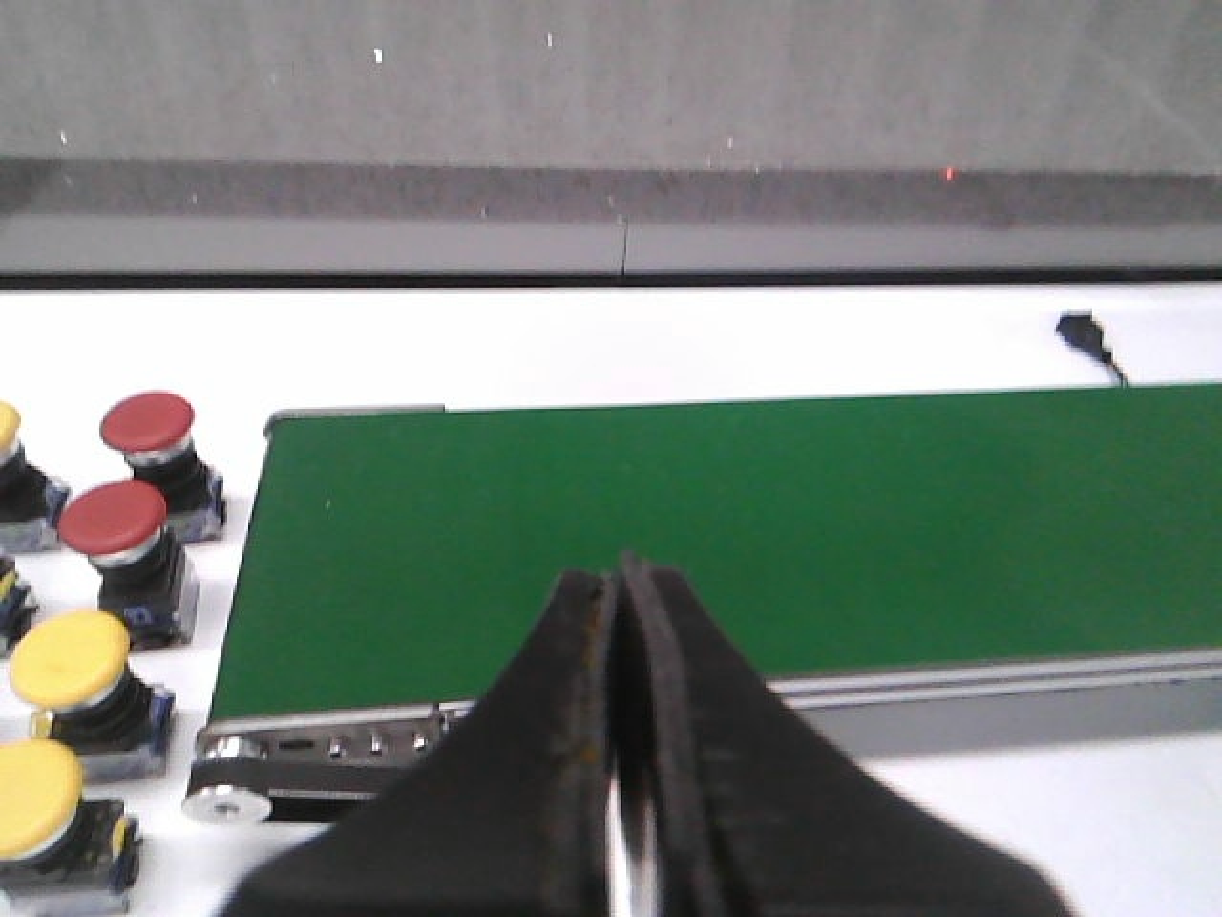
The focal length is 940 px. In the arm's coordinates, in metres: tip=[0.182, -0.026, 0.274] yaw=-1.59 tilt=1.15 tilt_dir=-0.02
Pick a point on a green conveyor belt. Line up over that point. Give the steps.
Green conveyor belt: pixel (726, 526)
Going straight down, the gripper lands: below the picture
Offset right in the picture ≈ 0.055 m
Offset up in the picture ≈ 0.192 m
Picture right, in the arm's axes = (cos(yaw), sin(yaw)) = (cos(-1.59), sin(-1.59)) = (-0.019, -1.000)
Picture up, in the arm's axes = (-sin(yaw), cos(yaw)) = (1.000, -0.019)
Move = offset right * picture right + offset up * picture up = 0.055 * (-0.019, -1.000) + 0.192 * (1.000, -0.019) = (0.191, -0.059) m
Goal = tip + move = (0.182, -0.026) + (0.191, -0.059) = (0.373, -0.085) m
Length of the move = sqrt(0.191^2 + (-0.059)^2) = 0.200 m
Lined up to begin with (within 0.02 m)? 0.200 >= 0.02, so no
